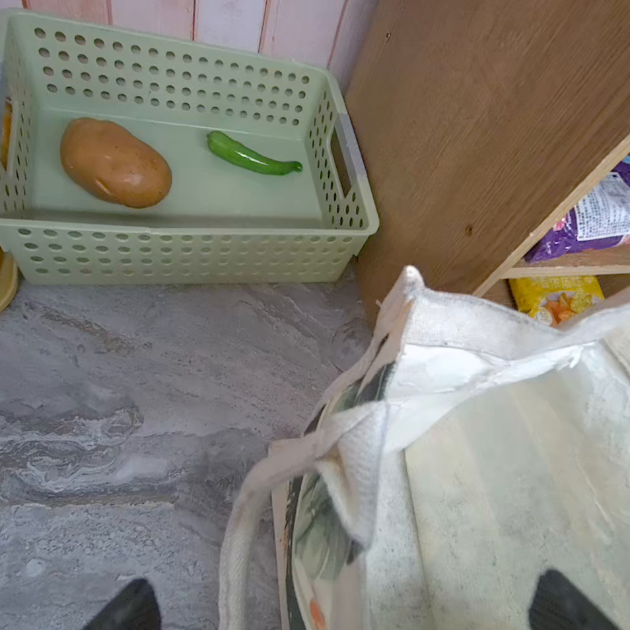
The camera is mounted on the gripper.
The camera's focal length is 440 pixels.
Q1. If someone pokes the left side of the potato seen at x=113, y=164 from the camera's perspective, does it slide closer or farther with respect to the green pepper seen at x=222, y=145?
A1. closer

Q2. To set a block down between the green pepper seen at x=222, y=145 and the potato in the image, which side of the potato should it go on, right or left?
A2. right

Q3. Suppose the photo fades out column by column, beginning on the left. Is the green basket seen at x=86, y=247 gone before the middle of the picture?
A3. yes

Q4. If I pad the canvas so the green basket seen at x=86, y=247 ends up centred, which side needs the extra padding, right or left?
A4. left

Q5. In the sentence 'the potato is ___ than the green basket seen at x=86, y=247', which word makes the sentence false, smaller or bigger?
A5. bigger

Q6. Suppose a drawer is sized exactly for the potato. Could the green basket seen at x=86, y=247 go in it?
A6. no

